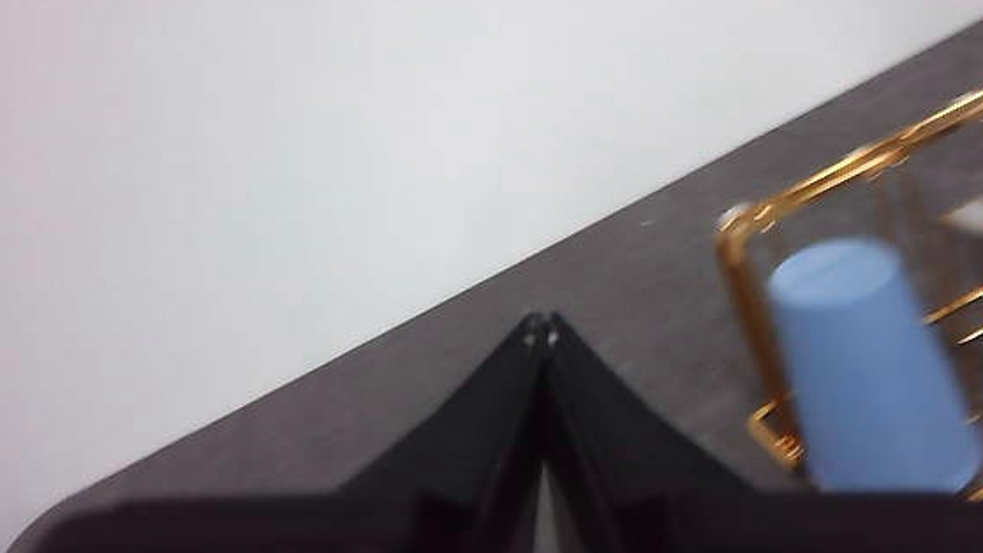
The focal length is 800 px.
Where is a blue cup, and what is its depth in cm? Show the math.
Location: (878, 397)
Opposite edges: (794, 388), (945, 353)
Apparent size = √((945 - 794)² + (388 - 353)²) = 155 px
True size ≈ 7.1 cm
Depth = focal length × true size / apparent size = 800 × 7.1 / 155 = 36.6 cm
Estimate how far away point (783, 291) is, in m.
0.37
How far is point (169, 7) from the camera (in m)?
0.67
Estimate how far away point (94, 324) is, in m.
0.70
